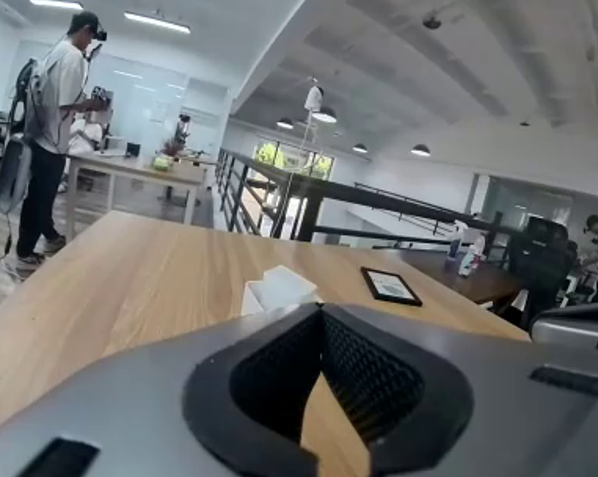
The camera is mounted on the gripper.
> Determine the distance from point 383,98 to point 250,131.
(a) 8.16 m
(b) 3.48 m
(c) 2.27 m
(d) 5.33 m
b
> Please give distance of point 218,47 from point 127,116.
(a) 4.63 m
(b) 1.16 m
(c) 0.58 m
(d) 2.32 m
d
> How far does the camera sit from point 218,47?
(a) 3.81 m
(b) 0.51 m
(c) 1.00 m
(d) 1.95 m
a
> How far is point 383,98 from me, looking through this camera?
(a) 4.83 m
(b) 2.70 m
a
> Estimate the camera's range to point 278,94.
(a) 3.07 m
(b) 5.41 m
b
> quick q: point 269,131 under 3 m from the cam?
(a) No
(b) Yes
a
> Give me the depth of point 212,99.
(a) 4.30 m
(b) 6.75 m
a
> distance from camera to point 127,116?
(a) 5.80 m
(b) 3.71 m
b
